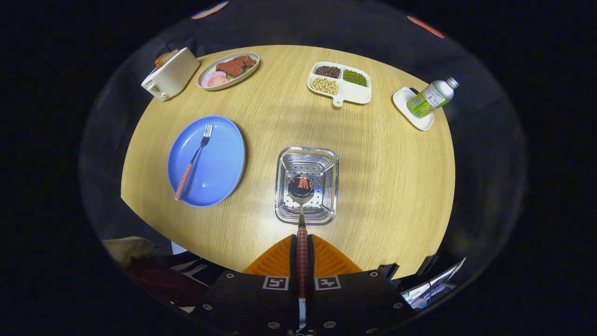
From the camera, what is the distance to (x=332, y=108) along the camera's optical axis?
0.29m

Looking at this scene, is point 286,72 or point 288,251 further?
point 286,72

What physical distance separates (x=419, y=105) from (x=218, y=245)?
567 millimetres

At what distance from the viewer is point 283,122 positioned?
290mm

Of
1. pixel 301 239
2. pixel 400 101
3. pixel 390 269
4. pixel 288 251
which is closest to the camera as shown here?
pixel 288 251

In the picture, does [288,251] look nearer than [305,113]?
Yes

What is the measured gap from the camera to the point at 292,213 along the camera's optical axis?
0.26 m

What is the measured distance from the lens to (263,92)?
0.30m

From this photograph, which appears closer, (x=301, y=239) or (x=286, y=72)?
(x=301, y=239)

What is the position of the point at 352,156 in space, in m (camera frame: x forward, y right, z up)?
(0.279, 0.095, 0.040)

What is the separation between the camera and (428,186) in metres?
0.27

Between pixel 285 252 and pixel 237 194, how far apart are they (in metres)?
0.20

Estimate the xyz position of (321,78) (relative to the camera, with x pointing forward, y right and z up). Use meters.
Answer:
(0.289, 0.044, 0.255)

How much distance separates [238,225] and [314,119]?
28.1cm

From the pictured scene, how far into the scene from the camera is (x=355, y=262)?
0.24 meters

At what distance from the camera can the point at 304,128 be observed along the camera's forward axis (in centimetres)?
28.8

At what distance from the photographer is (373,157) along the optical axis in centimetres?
27.9

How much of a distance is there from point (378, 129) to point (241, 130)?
11.32 inches

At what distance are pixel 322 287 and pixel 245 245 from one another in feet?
0.81

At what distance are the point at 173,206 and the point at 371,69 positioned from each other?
0.68 meters

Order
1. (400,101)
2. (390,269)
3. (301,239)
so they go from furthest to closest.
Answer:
(400,101) > (390,269) > (301,239)

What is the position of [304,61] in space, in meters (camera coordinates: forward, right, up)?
(0.318, 0.004, 0.367)

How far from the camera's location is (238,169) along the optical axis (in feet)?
0.87
